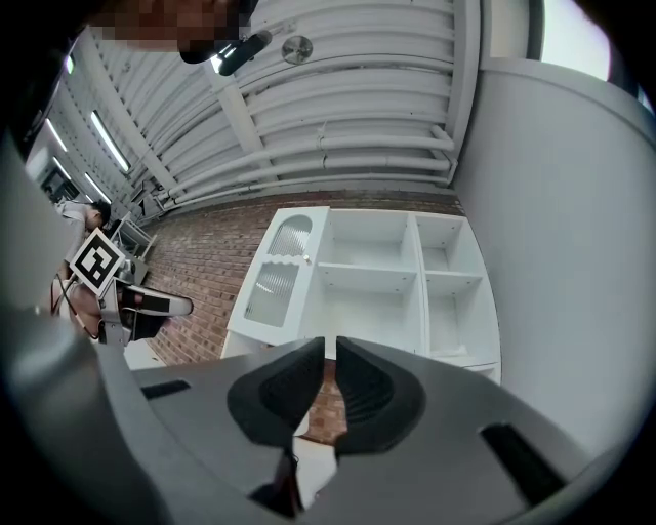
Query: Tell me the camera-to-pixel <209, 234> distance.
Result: 136.6 centimeters.
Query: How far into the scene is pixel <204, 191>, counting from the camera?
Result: 144.9 centimeters.
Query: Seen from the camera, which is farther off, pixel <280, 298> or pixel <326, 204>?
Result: Pixel <326, 204>.
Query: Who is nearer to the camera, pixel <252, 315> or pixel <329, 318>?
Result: Pixel <252, 315>.
